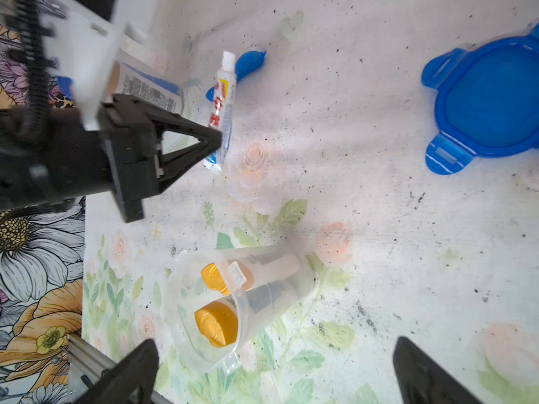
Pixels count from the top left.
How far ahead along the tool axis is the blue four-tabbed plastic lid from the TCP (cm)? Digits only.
14.8

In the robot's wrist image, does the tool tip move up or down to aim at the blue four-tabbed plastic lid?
up

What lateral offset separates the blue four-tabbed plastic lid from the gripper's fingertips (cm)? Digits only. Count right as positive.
18.4

